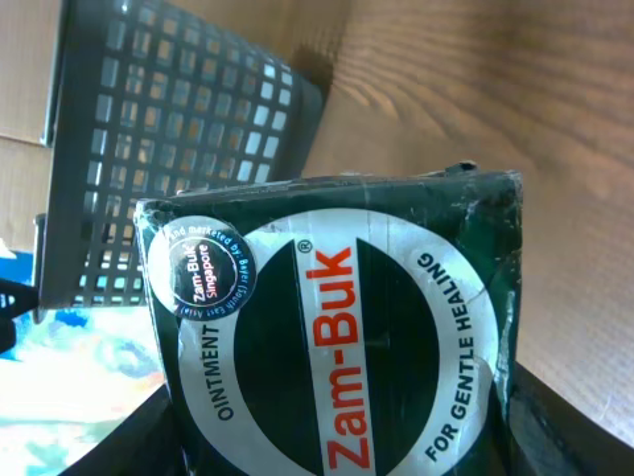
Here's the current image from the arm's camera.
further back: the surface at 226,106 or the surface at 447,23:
surface at 226,106
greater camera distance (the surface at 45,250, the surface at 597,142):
surface at 45,250
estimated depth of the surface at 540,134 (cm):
23
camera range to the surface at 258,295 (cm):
7
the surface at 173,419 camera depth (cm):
7
